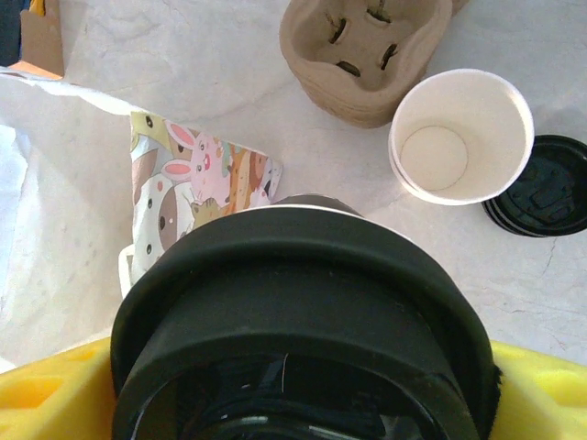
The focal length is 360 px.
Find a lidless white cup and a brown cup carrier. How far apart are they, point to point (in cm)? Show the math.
Lidless white cup: pixel (461, 135), depth ≈ 31.9 cm
Brown cup carrier: pixel (355, 54), depth ≈ 29.4 cm
Difference across the image ≈ 11.6 cm
Depth difference = 31.9 - 29.4 = 2.5 cm
Straight-line distance = √(difference across the image² + depth difference²) = √(11.6² + 2.5²) = 11.9 cm
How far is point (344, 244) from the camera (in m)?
0.066
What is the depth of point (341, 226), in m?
0.070
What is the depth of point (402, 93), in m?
0.251
